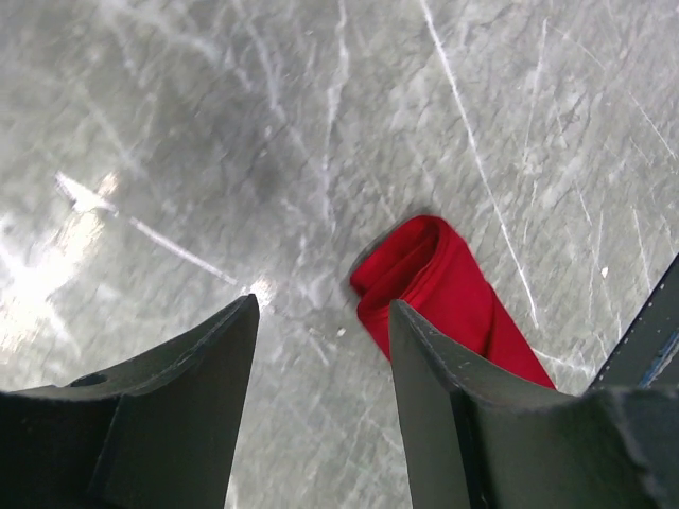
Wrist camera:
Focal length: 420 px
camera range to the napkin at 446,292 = 267 mm
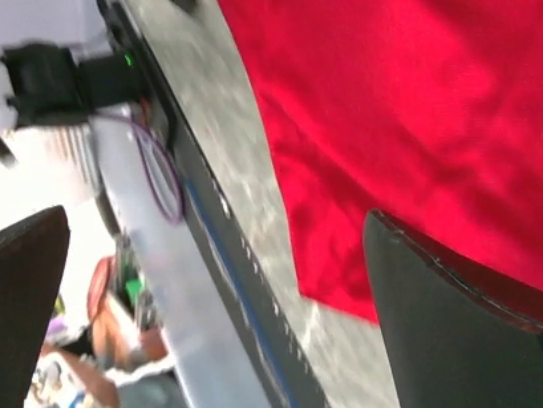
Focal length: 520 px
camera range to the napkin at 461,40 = 192 mm
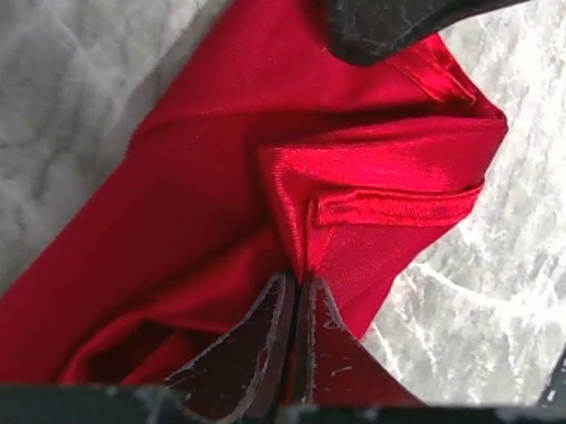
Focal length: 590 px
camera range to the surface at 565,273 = 254 mm
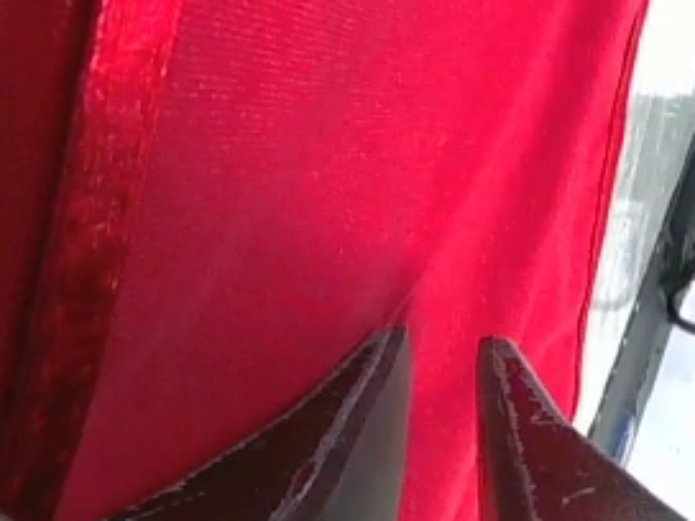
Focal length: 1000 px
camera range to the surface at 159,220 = 93 mm
